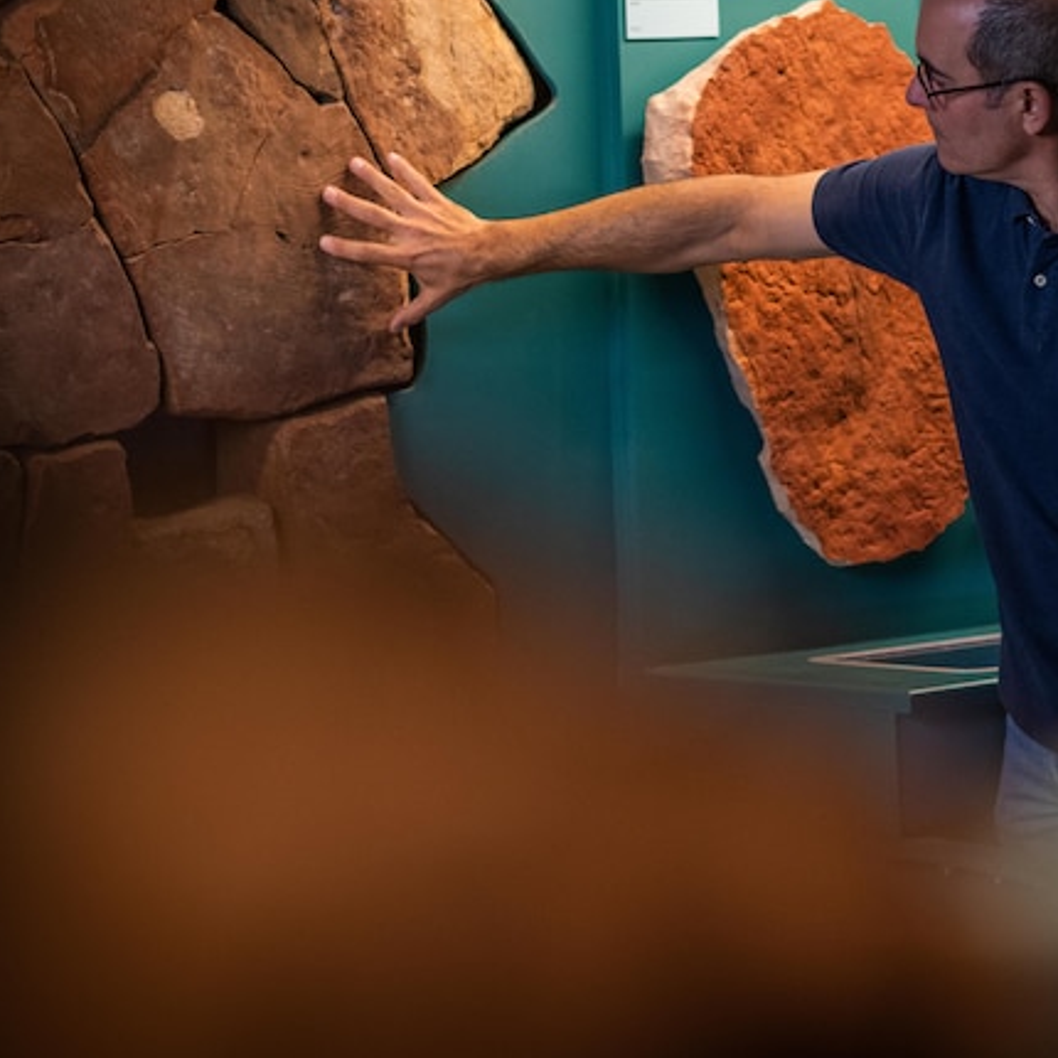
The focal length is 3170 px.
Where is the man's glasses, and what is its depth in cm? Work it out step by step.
Pixel: (965, 89)
Opposite edges: (918, 87), (1054, 87)
Apparent size = 1054 − 918 = 136 px
Actual size ≈ 11.4 cm
Depth = focal length × actual size ÷ apparent size = 3170 × 11.4 ÷ 136 = 265.7 cm
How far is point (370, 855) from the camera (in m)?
1.50
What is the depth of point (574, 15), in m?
2.15
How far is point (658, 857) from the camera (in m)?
1.53
